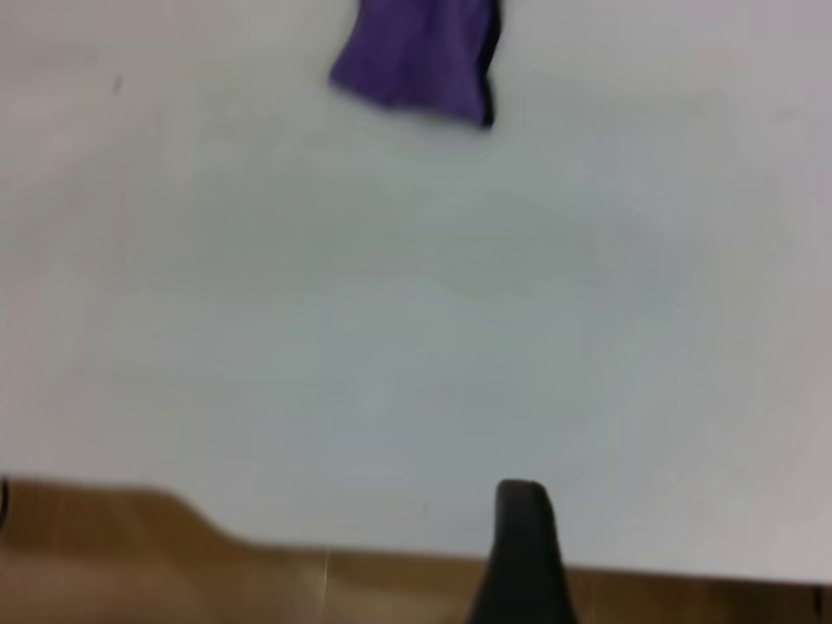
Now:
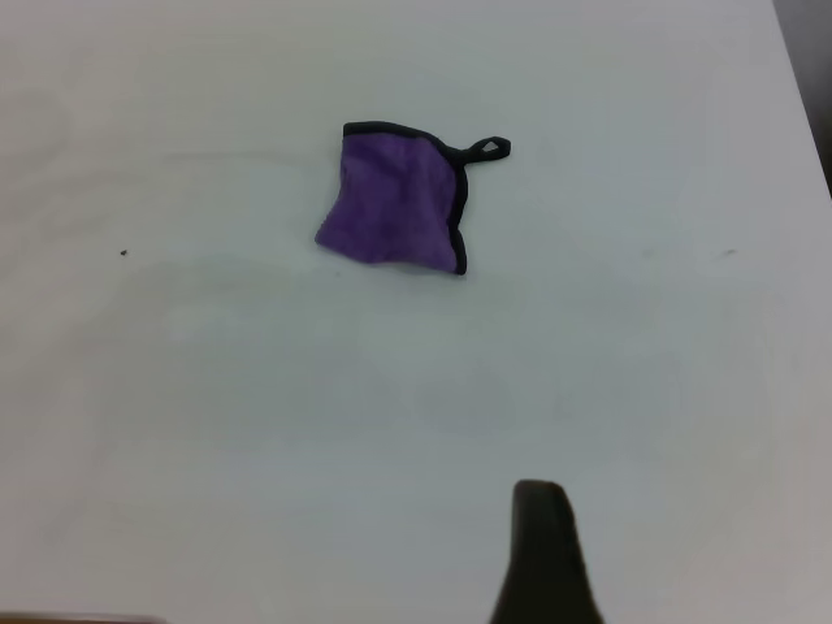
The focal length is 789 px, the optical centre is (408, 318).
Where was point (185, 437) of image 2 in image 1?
[186, 292]
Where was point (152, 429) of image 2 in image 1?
[151, 282]
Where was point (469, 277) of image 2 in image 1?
[496, 133]
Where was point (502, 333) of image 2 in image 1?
[528, 197]
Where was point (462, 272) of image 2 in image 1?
[488, 126]
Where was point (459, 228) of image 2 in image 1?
[490, 70]
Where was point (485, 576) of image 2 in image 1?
[490, 451]
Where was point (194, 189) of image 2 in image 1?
[193, 8]
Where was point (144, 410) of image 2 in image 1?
[143, 260]
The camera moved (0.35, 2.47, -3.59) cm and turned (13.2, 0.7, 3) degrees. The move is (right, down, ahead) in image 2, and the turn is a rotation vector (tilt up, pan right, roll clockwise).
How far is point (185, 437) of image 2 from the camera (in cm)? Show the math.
Match in image 1: (186, 292)
Lens distortion: small
With the camera's turn undone = (186, 292) rotated by (-13.2, -0.7, -3) degrees = (175, 488)
Parallax in y = 488 - 437 = 51 px
Pixels from centre = 488 - 318 = 170 px
Depth = (focal length * move down - pixels from centre * move ahead) / parallax = (789 * 2.47 - 170 * (-3.59)) / 51 = (1948.83 - (-610.3)) / 51 = 2559.13 / 51 = 50.2 cm
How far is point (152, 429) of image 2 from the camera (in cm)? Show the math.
Match in image 1: (151, 282)
Lens distortion: small
With the camera's turn undone = (151, 282) rotated by (-13.2, -0.7, -3) degrees = (139, 480)
Parallax in y = 480 - 429 = 51 px
Pixels from centre = 480 - 318 = 162 px
Depth = (focal length * move down - pixels from centre * move ahead) / parallax = (789 * 2.47 - 162 * (-3.59)) / 51 = (1948.83 - (-581.58)) / 51 = 2530.41 / 51 = 49.6 cm
